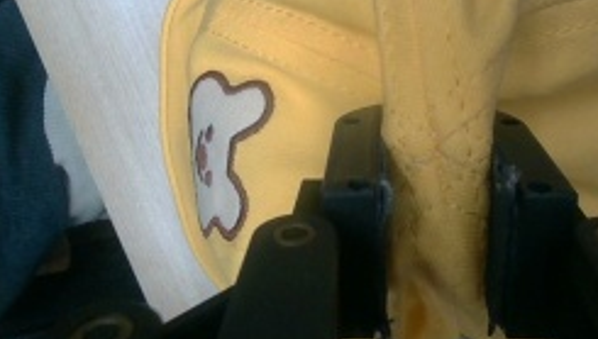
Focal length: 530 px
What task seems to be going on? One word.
Grasping
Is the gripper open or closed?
The gripper is closed on a piece of fabric.
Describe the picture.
A black gripper holds a strap-like part of a yellow fabric item that has a white, brown-edged animal-face patch, with a pale surface beneath it.
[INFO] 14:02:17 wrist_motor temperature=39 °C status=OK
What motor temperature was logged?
The logged wrist motor temperature was 39 °C.
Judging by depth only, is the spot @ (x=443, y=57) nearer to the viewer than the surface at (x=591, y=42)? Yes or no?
yes
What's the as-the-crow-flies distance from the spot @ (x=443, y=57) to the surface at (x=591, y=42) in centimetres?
5.3 centimetres
